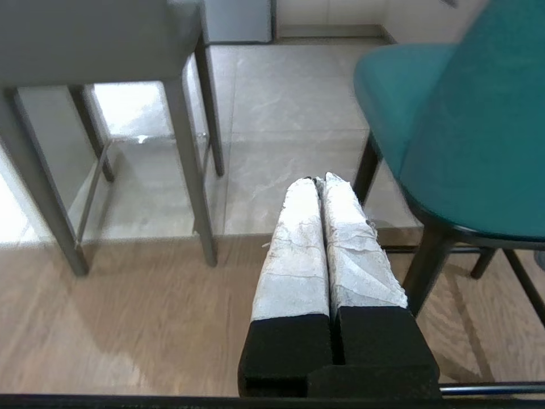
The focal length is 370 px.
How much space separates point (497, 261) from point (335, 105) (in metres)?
1.00

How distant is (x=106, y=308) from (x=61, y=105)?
66.6 cm

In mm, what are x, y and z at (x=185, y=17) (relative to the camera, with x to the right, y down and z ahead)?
(-168, -360, 720)

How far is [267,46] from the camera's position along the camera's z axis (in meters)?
2.32

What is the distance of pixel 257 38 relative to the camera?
7.706 ft

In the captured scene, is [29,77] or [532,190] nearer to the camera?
[532,190]

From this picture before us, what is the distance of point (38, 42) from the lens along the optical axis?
60.9cm

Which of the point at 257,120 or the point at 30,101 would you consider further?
the point at 257,120

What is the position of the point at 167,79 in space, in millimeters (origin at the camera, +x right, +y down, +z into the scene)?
(-188, -224, 672)

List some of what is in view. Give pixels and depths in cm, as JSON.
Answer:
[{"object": "teal stool", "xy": [517, 125], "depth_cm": 26.4}]

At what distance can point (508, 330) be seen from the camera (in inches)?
33.72

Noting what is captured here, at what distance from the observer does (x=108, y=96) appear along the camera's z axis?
1754mm

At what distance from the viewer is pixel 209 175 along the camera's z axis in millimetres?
1337

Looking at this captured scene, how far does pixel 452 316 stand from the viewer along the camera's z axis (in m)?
0.89

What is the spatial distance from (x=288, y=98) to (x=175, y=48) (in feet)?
3.94

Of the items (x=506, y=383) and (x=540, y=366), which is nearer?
(x=506, y=383)

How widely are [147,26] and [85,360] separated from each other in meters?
0.71

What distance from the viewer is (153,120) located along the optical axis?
1.59 metres
